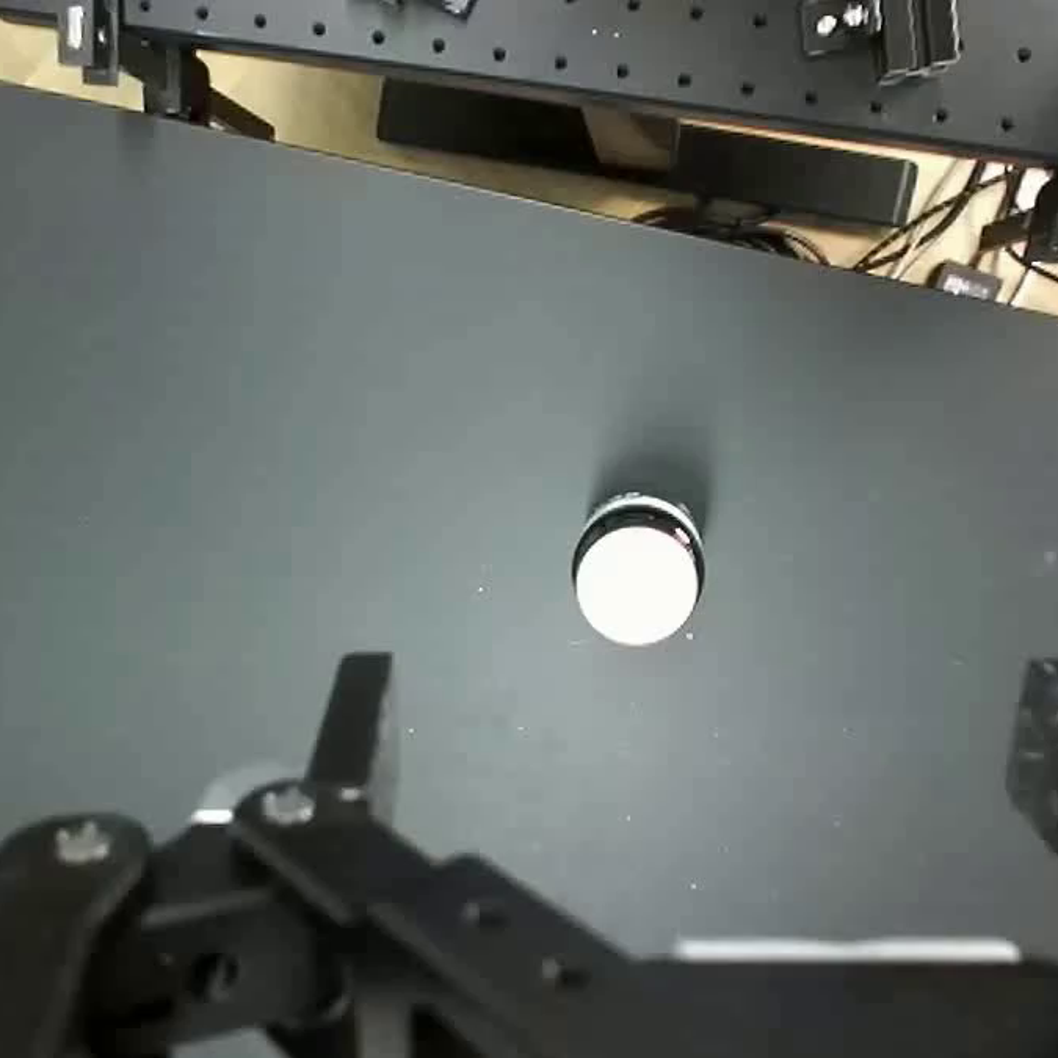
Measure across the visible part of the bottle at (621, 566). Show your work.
Physical span ~ 6.0 cm
Edges: (574, 556), (703, 585)
Span in the image = sqrt((703 - 574)**2 + (585 - 556)**2) = 132 px
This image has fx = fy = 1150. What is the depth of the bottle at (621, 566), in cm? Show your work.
Depth = focal length * physical span / span in the image = 1150 * 6.0 / 132 = 52.3 cm
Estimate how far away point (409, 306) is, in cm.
62.6
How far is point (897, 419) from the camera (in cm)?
60.6
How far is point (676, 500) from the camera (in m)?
0.630
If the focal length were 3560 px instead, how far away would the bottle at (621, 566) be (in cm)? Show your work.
Depth = focal length * physical span / span in the image = 3560 * 6.0 / 132 = 161.8 cm
